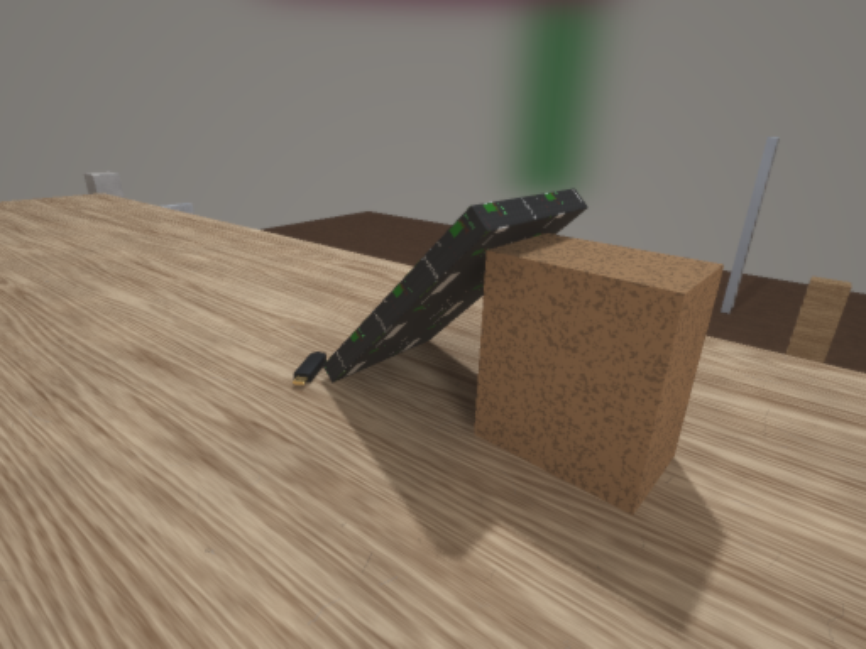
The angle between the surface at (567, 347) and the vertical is 0 deg.
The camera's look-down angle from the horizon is 23 deg.
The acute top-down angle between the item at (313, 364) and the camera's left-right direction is 82 deg.
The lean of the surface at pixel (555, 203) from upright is 45 deg.
